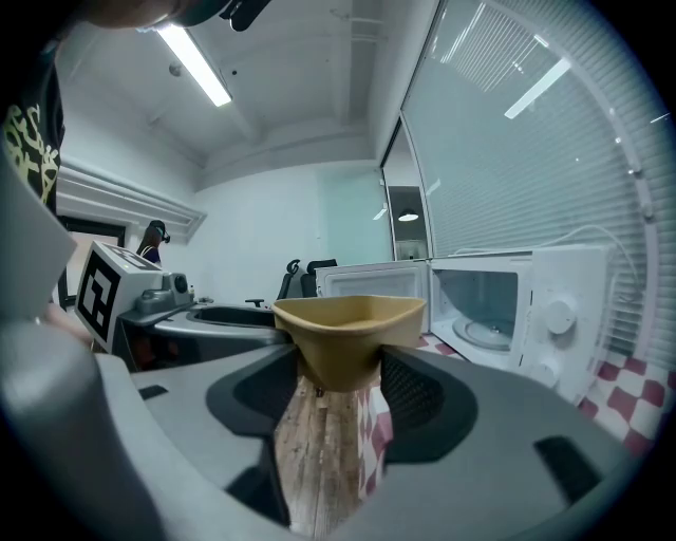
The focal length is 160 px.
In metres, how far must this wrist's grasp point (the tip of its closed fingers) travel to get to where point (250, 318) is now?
0.101

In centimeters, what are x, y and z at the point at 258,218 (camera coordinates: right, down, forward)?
(-107.9, -67.4, 195.9)

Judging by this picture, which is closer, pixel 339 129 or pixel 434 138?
pixel 434 138

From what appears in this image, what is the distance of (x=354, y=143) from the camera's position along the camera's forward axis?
6.442ft

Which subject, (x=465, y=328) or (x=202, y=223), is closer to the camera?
(x=465, y=328)

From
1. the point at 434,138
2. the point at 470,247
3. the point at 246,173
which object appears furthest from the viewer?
the point at 246,173

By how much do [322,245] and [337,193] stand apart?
0.697 meters

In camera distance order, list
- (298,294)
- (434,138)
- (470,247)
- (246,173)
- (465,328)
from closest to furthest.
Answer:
(465,328)
(470,247)
(434,138)
(298,294)
(246,173)

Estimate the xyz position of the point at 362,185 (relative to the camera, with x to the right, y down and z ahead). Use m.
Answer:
(0.308, -1.072, 1.916)

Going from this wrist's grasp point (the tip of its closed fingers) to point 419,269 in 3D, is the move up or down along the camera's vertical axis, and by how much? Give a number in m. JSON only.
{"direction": "up", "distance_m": 0.049}

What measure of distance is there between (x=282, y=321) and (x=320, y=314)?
0.066 m

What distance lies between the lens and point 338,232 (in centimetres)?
190.8

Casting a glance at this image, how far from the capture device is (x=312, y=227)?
75.75 inches

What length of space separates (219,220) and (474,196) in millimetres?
2811

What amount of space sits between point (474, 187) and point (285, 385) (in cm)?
92.8

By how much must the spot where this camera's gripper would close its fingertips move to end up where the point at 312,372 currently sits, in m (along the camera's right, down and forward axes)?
(-0.010, 0.015, -0.014)

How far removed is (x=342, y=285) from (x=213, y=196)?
9.098 ft

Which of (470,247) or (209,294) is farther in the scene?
(209,294)

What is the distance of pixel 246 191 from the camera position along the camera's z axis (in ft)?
6.513

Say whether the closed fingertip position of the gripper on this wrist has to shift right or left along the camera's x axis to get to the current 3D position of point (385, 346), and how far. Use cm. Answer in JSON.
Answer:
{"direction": "right", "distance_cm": 3.5}

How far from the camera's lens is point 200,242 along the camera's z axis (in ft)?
6.549

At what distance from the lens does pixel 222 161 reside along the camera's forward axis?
2044mm

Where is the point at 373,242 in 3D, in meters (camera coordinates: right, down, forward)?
(0.415, -0.313, 1.885)

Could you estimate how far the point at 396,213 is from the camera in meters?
1.890

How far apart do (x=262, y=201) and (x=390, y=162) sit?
1755 millimetres

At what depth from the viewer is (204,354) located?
0.240 ft

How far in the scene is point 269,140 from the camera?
6.623 ft
